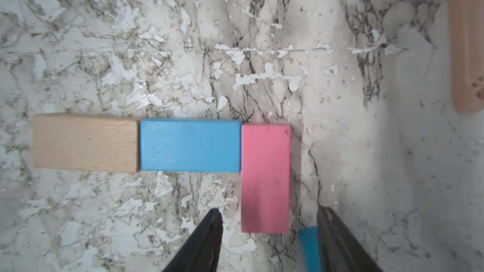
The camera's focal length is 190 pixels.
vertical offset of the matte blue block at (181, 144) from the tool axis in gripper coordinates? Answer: 2.3 cm up
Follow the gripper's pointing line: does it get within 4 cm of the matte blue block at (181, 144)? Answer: No
